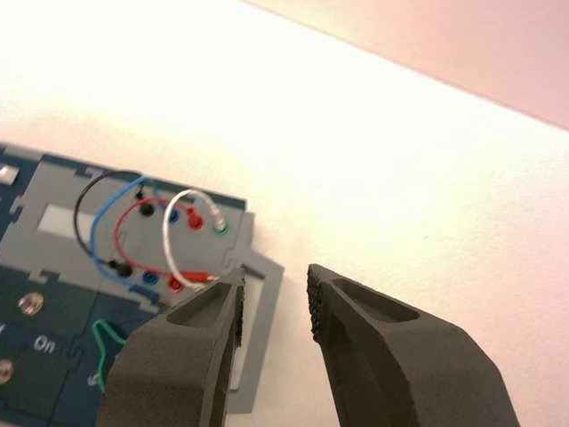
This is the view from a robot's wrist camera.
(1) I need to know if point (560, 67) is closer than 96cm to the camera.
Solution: Yes
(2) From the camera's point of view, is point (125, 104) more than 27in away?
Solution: No
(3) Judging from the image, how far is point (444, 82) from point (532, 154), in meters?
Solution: It's about 0.137m.
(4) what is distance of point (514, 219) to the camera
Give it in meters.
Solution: Roughly 0.451m from the viewpoint.
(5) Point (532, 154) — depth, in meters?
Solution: Somewhere near 0.482m.
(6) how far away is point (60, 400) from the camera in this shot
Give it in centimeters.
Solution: Around 27.1cm.
